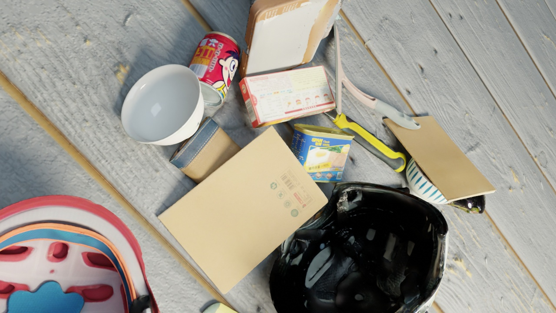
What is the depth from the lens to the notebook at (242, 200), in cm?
57.7
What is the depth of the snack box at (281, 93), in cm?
64.5
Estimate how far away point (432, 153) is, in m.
0.789
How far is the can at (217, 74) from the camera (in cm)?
59.5
